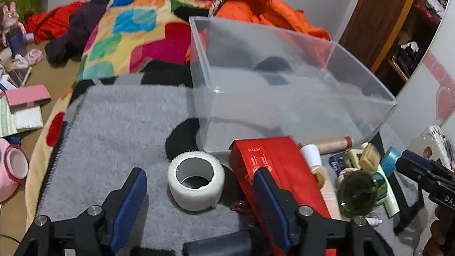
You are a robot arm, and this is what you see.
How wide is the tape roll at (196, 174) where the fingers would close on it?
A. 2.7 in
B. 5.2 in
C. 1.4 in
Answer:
C. 1.4 in
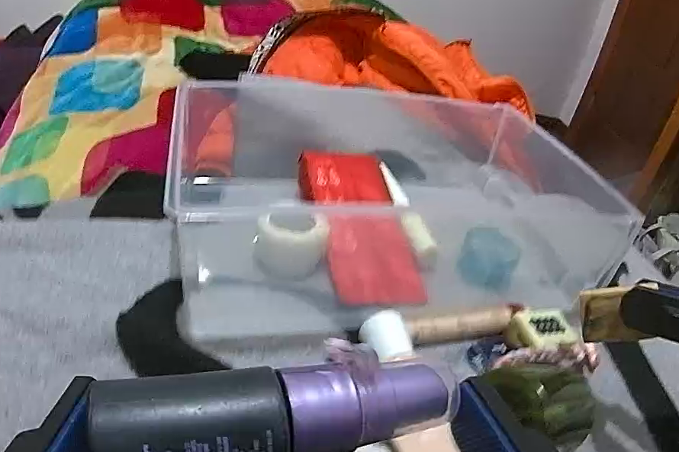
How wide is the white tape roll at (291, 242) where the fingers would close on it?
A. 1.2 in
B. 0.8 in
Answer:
A. 1.2 in
